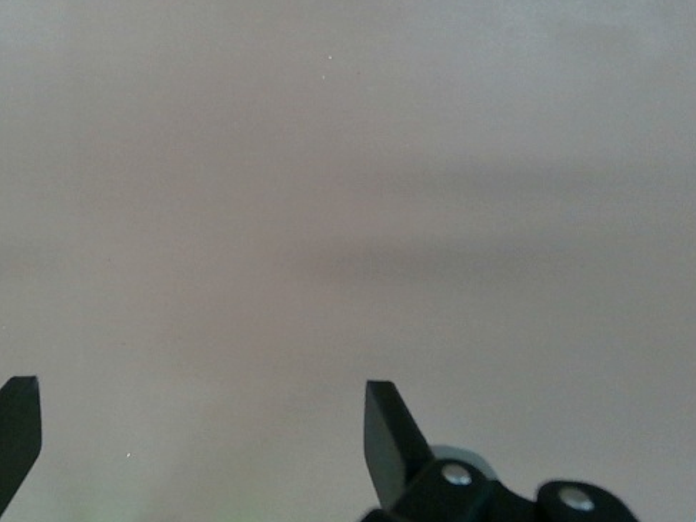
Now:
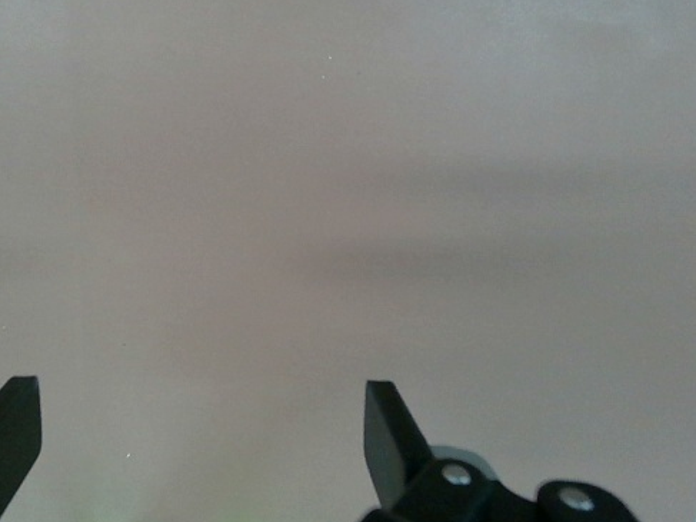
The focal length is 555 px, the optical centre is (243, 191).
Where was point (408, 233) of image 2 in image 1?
[407, 233]
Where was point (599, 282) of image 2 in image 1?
[599, 282]
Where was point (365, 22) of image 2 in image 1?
[365, 22]
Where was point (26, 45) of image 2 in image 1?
[26, 44]
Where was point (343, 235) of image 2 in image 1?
[343, 235]
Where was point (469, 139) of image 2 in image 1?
[469, 139]
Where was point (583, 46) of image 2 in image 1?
[583, 46]
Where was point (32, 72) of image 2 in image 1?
[32, 71]
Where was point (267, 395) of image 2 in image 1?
[267, 395]
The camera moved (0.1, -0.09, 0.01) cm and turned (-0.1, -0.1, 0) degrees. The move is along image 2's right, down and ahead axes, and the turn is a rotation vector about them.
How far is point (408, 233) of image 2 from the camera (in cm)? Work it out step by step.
Match in image 1: (407, 233)
Lens distortion: small
Corrected for the turn = (407, 233) rotated by (0.1, 0.1, 0) degrees = (408, 232)
Shift in y = 232 - 233 = -1 px, too small to triangulate
Depth by eye ~ 57.0 cm
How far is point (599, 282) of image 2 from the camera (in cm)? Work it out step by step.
Match in image 1: (599, 282)
Lens distortion: small
Corrected for the turn = (599, 282) rotated by (0.1, 0.1, 0) degrees = (600, 281)
Shift in x = 600 - 599 = 1 px, too small to triangulate
Depth by eye ~ 58.4 cm
